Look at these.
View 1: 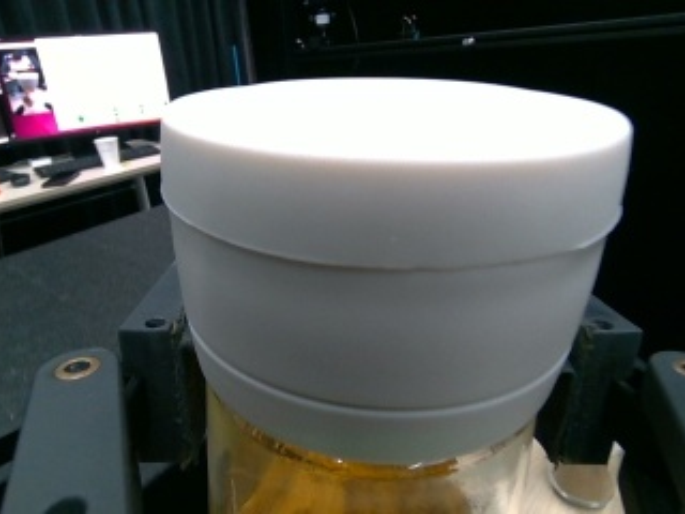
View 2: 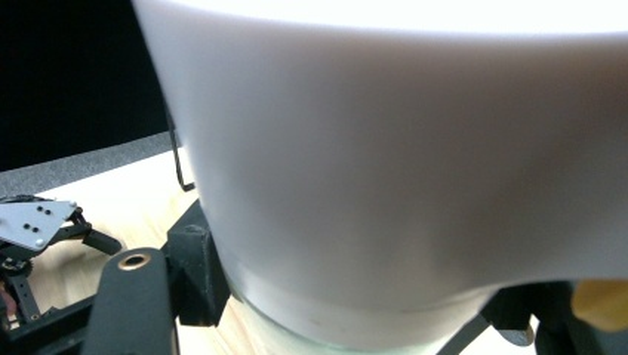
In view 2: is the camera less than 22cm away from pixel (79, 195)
no
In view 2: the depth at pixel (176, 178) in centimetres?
Pixel (176, 178) is at a depth of 49.5cm.
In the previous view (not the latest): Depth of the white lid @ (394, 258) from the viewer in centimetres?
The white lid @ (394, 258) has a depth from the camera of 4.8cm.
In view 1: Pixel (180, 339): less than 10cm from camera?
yes
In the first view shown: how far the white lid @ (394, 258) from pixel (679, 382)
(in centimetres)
Straight-line distance, the white lid @ (394, 258) to pixel (679, 382): 5.0cm.
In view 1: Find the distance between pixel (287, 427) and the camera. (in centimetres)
Pixel (287, 427) sits 6.2cm from the camera.
